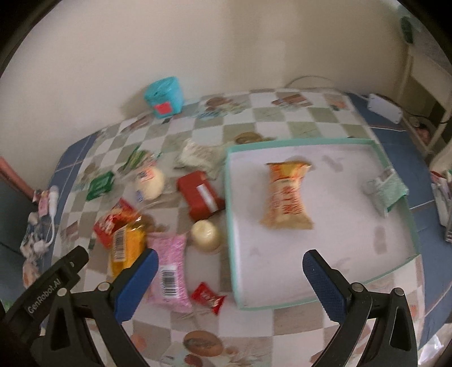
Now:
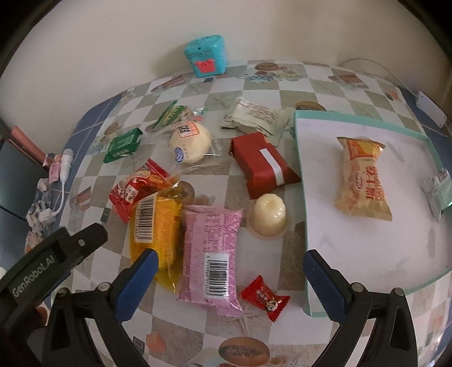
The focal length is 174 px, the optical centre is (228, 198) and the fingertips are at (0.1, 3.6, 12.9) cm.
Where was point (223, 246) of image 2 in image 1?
[171, 260]
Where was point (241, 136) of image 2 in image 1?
[185, 176]
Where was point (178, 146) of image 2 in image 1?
[138, 189]
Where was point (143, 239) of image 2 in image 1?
[119, 259]
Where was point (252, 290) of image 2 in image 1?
[199, 292]
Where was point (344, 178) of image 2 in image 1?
[267, 199]
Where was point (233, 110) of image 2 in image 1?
[181, 153]
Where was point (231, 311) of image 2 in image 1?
[184, 308]
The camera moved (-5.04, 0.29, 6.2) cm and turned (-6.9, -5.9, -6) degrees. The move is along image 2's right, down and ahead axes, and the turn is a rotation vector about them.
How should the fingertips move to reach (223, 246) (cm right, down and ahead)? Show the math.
Match in image 1: (171, 260)
Lens distortion: too large to triangulate
Depth ≈ 14.4 cm
Right of the camera ≈ -0.5 cm
Down from the camera ≈ 4.1 cm
From the fingertips = (right, down, depth) - fingertips = (-0.5, 4.1, 14.4) - (0.1, 3.6, 12.9) = (-0.6, 0.5, 1.5) cm
Would closing now pinch that exact spot? maybe
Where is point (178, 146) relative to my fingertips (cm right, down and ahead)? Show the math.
Match in image 1: (138, 189)
Lens distortion: too large to triangulate
Depth ≈ 18.8 cm
Right of the camera ≈ -5.8 cm
Down from the camera ≈ -6.0 cm
From the fingertips = (right, down, depth) - fingertips = (-5.8, -6.0, 18.8) - (0.1, 3.6, 12.9) = (-5.9, -9.6, 5.9) cm
Would closing now pinch that exact spot? no
